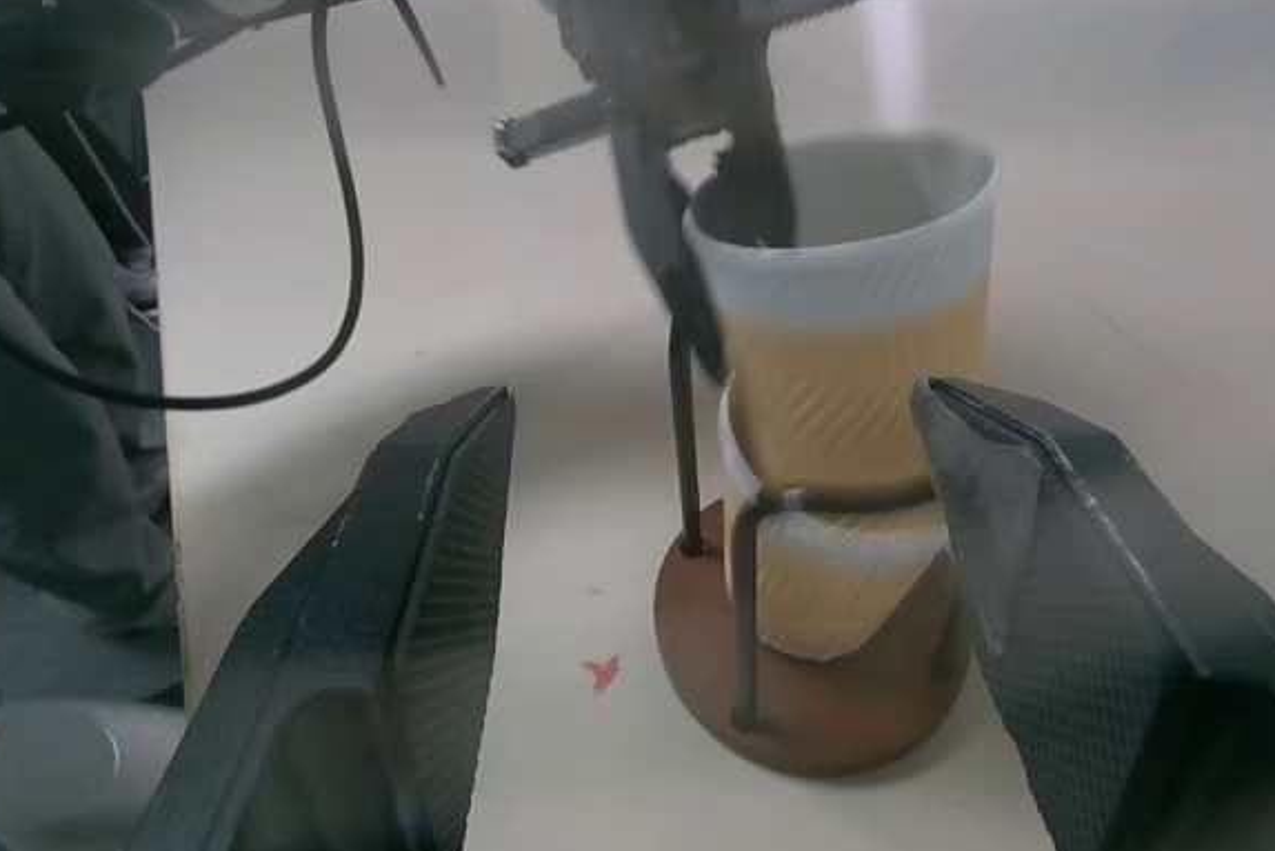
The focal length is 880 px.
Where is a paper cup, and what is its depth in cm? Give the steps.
Location: (836, 321)
Opposite edges: (718, 313), (985, 313)
Size in the image = 985 − 718 = 267 px
Physical size ≈ 5.9 cm
Depth = focal length × physical size ÷ size in the image = 880 × 5.9 ÷ 267 = 19.4 cm
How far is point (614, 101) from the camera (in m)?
0.202
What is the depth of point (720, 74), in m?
0.196
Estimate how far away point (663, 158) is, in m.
0.209
